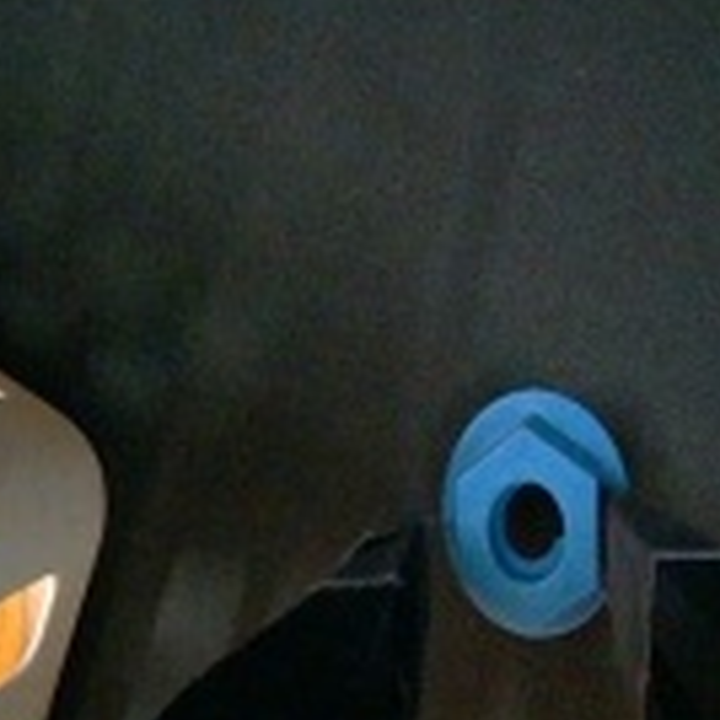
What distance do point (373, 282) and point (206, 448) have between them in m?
0.046

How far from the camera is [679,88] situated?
0.568ft

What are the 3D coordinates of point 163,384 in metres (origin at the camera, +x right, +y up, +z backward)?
(-0.043, -0.004, -0.194)

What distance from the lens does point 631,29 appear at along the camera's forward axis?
17.6 cm

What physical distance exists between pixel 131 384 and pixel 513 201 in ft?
0.292

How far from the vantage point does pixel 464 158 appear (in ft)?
0.595

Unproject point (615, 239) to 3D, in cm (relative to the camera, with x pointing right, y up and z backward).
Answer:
(5.4, 1.9, -17.5)

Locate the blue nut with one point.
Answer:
[523, 507]

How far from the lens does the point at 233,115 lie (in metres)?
0.192

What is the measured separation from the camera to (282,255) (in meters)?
0.189

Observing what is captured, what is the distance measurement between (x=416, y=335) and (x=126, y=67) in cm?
7.9

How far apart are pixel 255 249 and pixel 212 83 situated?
2.9 centimetres

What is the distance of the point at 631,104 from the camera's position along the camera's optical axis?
6.89 inches

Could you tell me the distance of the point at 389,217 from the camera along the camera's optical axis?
184 millimetres

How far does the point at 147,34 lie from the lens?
0.197 m
